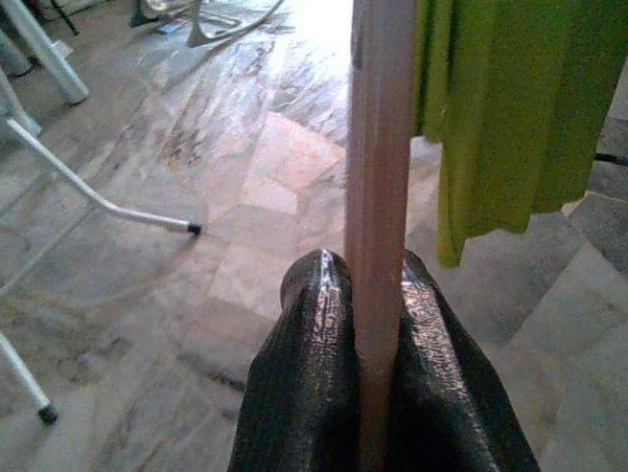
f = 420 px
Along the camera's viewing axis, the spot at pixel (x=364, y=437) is 6.3 cm out.
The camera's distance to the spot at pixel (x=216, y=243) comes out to 103.6 cm.
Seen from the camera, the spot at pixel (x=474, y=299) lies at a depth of 87.0 cm.
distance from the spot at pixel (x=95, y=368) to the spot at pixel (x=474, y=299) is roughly 79.6 cm
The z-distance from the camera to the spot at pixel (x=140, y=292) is 97.6 cm.
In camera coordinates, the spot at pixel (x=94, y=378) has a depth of 86.5 cm.
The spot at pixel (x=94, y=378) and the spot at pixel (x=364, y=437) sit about 95.7 cm from each other.
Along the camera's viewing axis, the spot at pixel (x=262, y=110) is 134.9 cm out.
